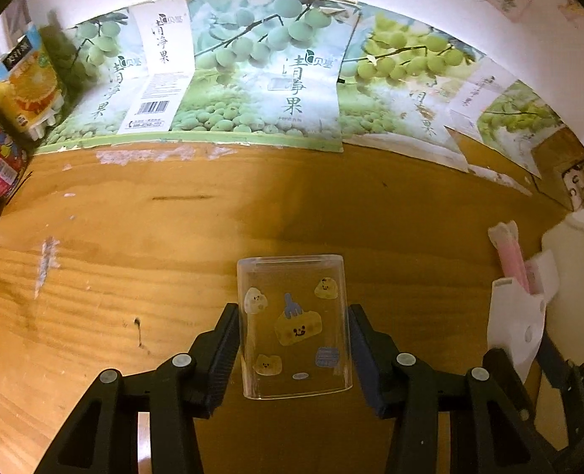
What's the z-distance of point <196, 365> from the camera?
72 millimetres
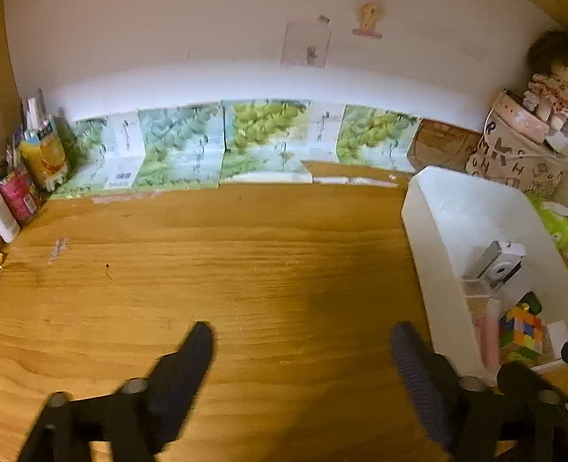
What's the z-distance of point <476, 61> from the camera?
391 millimetres
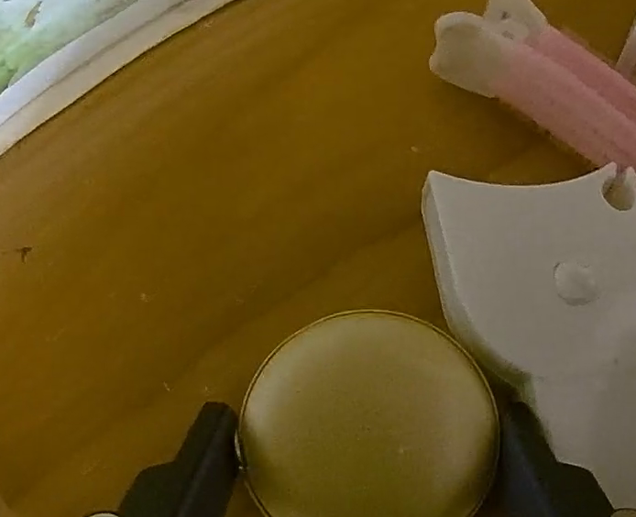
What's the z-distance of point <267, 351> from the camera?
131 millimetres
